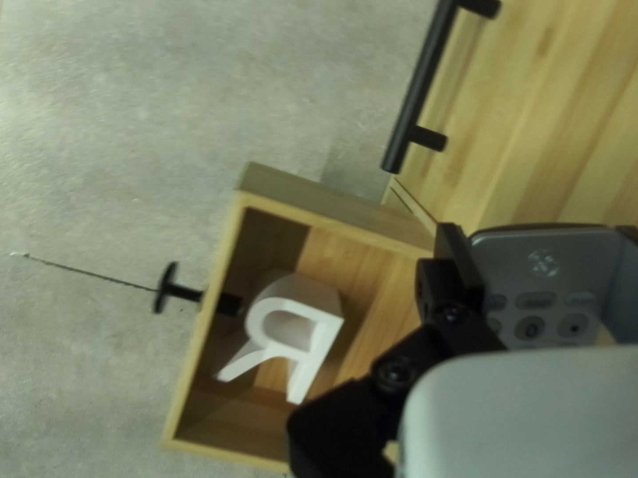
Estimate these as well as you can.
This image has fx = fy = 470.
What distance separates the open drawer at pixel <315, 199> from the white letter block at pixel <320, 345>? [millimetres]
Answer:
86
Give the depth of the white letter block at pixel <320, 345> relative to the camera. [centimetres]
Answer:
27
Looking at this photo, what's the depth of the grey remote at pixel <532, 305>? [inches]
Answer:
6
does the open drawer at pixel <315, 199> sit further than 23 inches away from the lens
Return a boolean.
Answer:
false
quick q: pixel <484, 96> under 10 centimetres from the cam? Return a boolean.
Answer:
false
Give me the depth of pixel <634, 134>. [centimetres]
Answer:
22
